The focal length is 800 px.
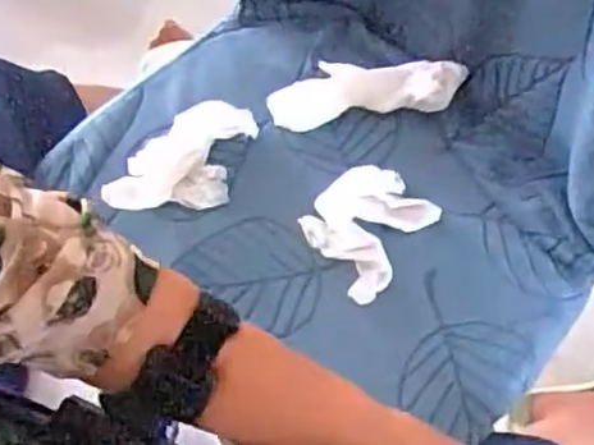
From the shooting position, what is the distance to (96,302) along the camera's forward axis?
35.9 centimetres

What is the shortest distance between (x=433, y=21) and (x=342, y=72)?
0.086 meters

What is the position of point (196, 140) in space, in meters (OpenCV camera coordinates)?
(-0.081, -0.067, 0.647)

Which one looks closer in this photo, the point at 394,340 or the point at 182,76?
the point at 394,340

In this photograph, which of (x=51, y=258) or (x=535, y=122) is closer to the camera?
(x=51, y=258)

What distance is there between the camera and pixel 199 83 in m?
0.704

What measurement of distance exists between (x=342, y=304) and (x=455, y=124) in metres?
0.187

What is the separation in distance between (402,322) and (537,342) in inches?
4.15

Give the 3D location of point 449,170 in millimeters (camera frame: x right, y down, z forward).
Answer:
(127, -43, 674)

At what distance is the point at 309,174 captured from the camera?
665 millimetres

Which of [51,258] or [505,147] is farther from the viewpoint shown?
[505,147]

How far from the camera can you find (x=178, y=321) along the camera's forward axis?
0.382m

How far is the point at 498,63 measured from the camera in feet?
2.174

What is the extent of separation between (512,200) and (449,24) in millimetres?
154

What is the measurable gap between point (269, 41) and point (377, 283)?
25.1cm

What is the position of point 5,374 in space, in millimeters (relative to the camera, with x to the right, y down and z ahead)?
(-151, 78, 410)

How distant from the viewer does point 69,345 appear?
37.1 centimetres

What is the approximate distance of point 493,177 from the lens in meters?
0.669

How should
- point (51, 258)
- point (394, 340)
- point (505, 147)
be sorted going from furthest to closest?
1. point (505, 147)
2. point (394, 340)
3. point (51, 258)

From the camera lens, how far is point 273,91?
68.8 centimetres

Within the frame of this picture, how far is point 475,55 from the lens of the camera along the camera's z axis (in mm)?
671

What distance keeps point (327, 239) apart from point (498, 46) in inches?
8.54

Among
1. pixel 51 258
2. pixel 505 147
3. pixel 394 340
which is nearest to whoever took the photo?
pixel 51 258
